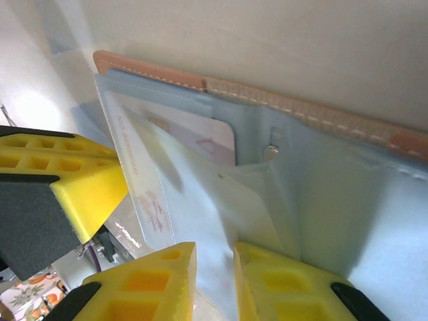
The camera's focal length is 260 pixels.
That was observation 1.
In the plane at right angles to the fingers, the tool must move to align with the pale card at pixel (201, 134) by 0.5 cm left and 4.6 cm up.
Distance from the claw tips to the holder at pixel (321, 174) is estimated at 5.3 cm.
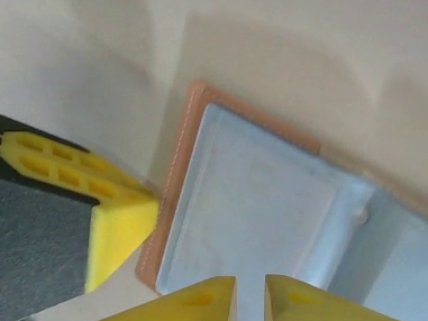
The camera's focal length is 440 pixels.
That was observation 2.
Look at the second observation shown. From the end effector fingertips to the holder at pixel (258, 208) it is 6.6 cm.
